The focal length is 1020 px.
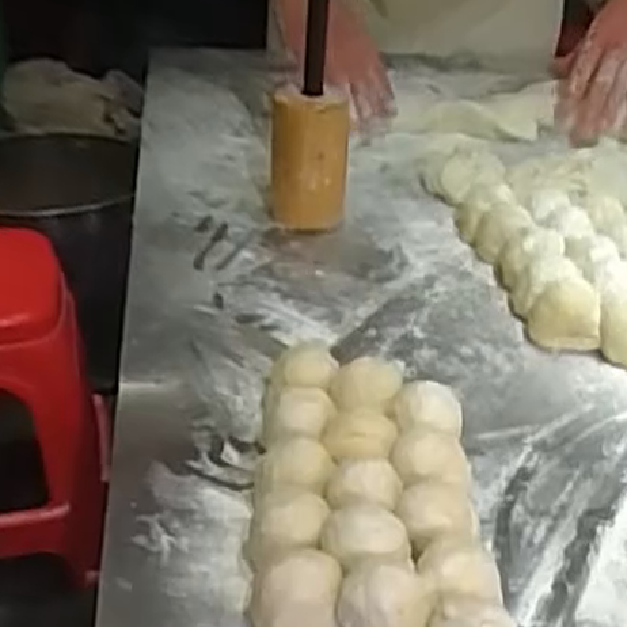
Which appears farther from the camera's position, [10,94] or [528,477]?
[10,94]

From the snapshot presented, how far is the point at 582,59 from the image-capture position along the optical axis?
116.7 cm

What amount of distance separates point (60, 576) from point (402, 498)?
3.447 feet

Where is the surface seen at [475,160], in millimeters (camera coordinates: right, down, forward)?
(166, -153, 1055)

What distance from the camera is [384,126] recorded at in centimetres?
118.1

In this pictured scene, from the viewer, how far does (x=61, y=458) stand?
157.9 cm

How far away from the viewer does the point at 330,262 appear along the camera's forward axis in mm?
943

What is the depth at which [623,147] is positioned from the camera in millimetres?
1180

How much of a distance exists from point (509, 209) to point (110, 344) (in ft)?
3.040

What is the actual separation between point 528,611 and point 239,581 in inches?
6.88

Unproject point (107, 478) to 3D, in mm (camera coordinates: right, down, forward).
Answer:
(-322, 260, 1607)

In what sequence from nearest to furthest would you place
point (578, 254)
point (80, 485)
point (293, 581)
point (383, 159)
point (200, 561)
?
1. point (293, 581)
2. point (200, 561)
3. point (578, 254)
4. point (383, 159)
5. point (80, 485)

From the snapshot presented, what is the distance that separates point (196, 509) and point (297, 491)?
0.269 feet

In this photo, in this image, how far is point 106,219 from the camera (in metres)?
1.742

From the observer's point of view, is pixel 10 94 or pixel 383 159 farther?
pixel 10 94

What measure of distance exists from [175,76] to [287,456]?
30.93 inches

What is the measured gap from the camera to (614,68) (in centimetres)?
114.7

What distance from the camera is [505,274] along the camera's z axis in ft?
3.018

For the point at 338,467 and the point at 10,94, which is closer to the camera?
the point at 338,467

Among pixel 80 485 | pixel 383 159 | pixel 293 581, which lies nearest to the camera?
pixel 293 581

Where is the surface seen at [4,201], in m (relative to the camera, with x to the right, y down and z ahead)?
(-0.665, -0.234, 2.322)

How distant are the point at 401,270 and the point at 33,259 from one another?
82.1cm

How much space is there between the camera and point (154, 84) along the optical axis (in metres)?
1.215
